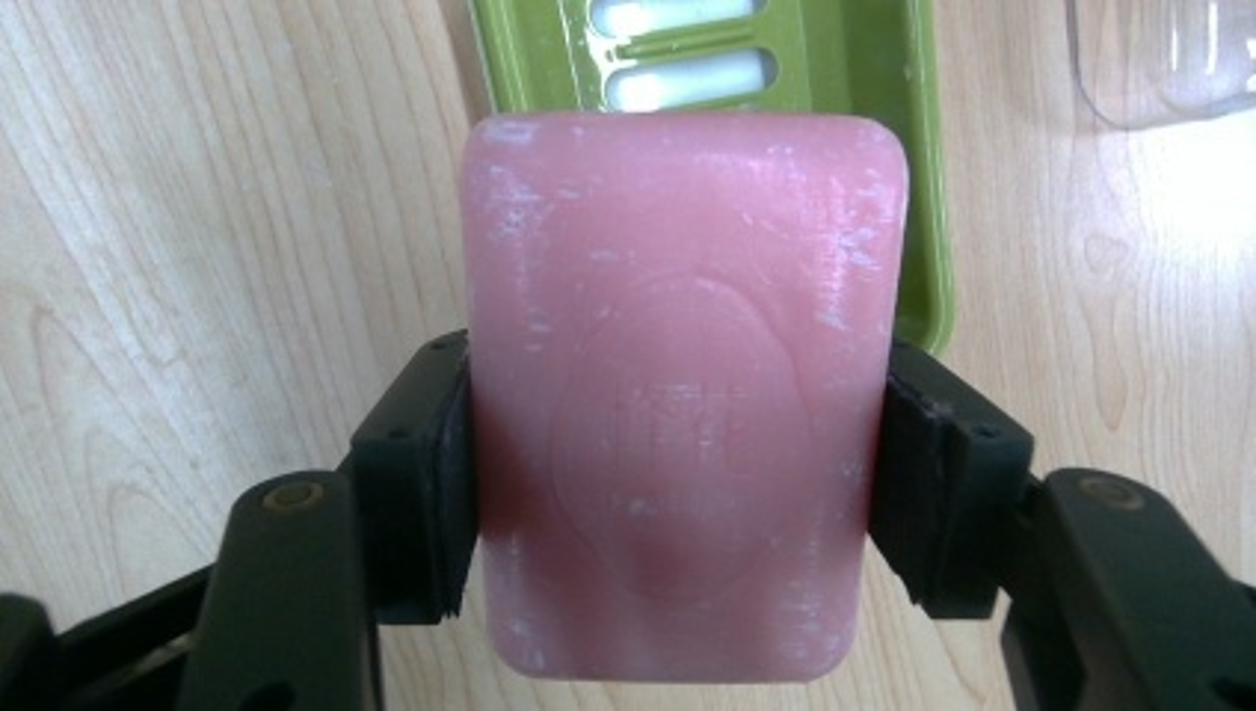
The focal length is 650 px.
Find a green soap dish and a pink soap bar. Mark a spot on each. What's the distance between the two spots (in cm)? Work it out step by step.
Green soap dish: at (593, 54), depth ≈ 13.4 cm
Pink soap bar: at (685, 235), depth ≈ 6.1 cm
Difference across the image ≈ 5.3 cm
Depth difference = 13.4 − 6.1 = 7.3 cm
Total distance = √(difference across the image² + depth difference²) = √(5.3² + 7.3²) = 9.0 cm
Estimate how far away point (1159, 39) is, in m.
0.173
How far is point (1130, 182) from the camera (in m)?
0.183
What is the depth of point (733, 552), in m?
0.068
